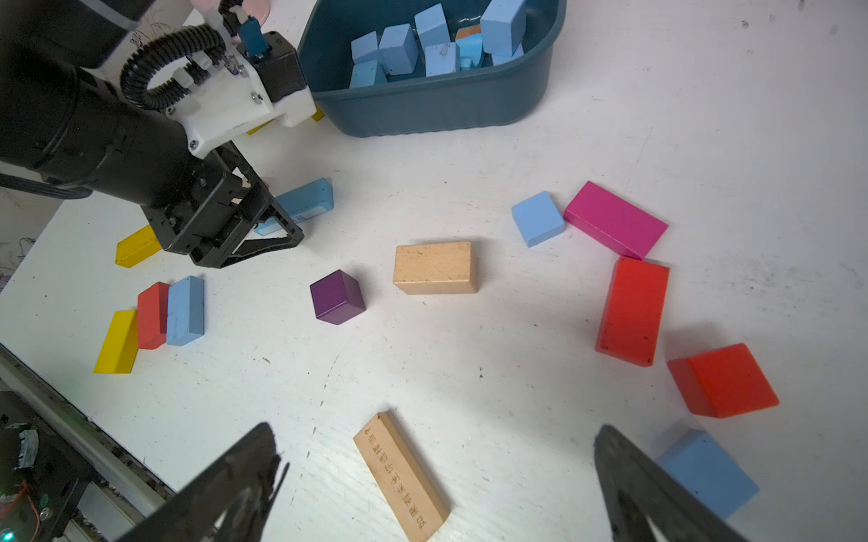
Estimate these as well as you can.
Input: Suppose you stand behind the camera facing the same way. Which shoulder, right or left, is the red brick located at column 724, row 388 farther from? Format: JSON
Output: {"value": "left"}
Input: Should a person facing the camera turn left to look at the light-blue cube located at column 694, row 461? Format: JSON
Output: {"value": "yes"}
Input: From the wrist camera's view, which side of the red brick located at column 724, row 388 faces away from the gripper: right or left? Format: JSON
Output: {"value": "right"}
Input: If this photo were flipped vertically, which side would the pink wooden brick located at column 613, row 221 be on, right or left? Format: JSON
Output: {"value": "right"}
